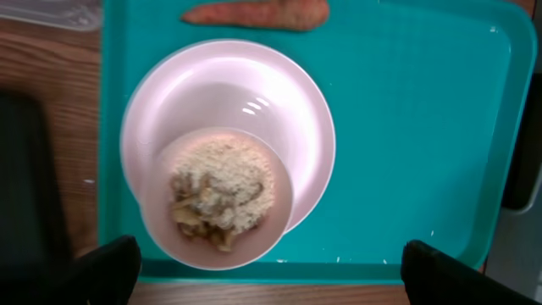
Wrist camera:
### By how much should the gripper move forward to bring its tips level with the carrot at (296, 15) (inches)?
7.2

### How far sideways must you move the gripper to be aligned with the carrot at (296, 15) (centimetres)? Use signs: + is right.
2.1

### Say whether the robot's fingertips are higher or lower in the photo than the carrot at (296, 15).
lower

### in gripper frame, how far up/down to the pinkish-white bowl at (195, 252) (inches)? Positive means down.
4.2

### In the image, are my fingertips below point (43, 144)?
yes

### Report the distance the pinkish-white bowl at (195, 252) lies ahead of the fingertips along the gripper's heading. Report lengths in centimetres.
10.1

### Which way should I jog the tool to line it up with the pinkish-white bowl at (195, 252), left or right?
left

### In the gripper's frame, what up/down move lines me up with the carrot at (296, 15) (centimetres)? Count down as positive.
-7.5

